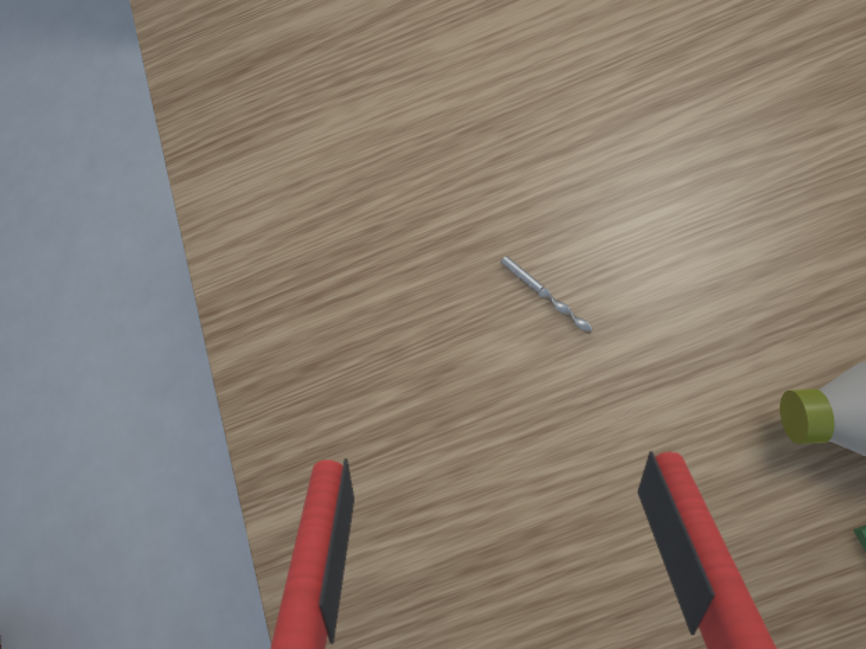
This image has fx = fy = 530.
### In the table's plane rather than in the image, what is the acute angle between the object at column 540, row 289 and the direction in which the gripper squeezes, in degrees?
46°

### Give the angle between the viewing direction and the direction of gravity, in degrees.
20°

